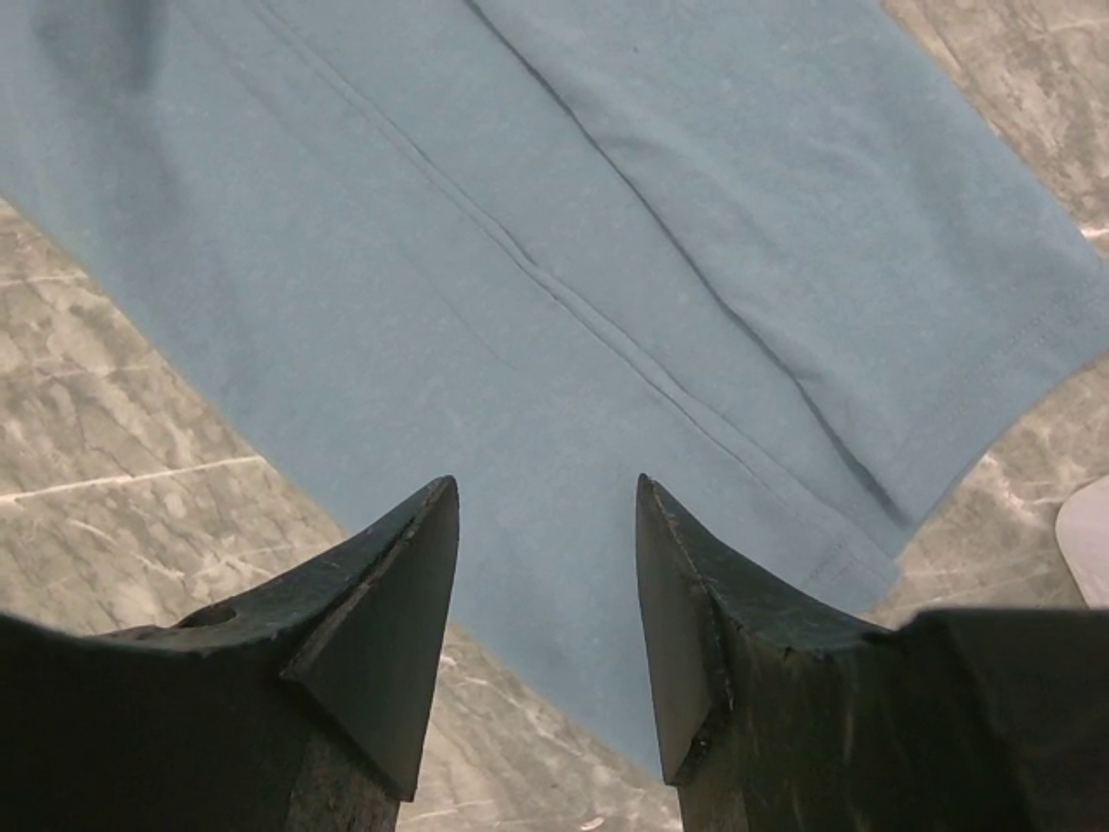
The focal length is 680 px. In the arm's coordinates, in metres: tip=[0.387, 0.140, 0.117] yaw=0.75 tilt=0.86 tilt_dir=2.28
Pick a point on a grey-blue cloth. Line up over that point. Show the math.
Grey-blue cloth: at (538, 250)
Where the gripper would land: (545, 456)
Offset right in the picture ≈ -0.003 m
Offset up in the picture ≈ 0.075 m
Picture right, in the arm's axes = (cos(yaw), sin(yaw)) = (cos(0.75), sin(0.75)) = (0.732, 0.682)
Picture up, in the arm's axes = (-sin(yaw), cos(yaw)) = (-0.682, 0.732)
Move = offset right × picture right + offset up × picture up = -0.003 × (0.732, 0.682) + 0.075 × (-0.682, 0.732) = (-0.053, 0.053) m
Goal = tip + move = (0.387, 0.140) + (-0.053, 0.053) = (0.334, 0.193) m
Distance to move = √((-0.053)² + 0.053²) = 0.075 m
Lined up before the move (within 0.02 m)? 0.075 ≥ 0.02, so no
